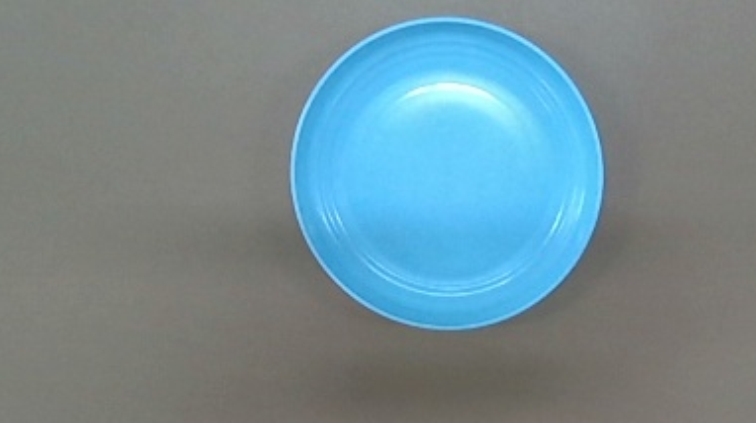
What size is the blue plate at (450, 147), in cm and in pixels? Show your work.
Physical size ≈ 19.6 cm
Opposite edges: (447, 18), (447, 329)
Size in pixels = 329 - 18 = 311 px
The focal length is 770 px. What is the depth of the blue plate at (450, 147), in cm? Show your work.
Depth = focal length · physical size / size in pixels = 770 · 19.6 / 311 = 48.5 cm
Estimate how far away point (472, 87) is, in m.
0.483
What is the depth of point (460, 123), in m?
0.491
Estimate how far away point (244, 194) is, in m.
0.510
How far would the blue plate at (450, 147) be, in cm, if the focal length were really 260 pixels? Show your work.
Depth = focal length · physical size / size in pixels = 260 · 19.6 / 311 = 16.4 cm
